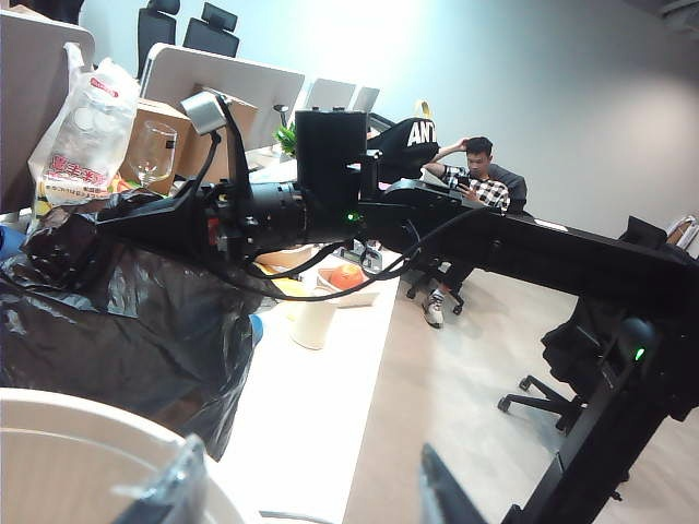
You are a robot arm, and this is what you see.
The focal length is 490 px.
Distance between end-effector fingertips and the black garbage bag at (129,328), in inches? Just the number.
13

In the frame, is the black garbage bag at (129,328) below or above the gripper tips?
above

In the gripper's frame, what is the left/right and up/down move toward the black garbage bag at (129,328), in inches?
left 7, then down 6

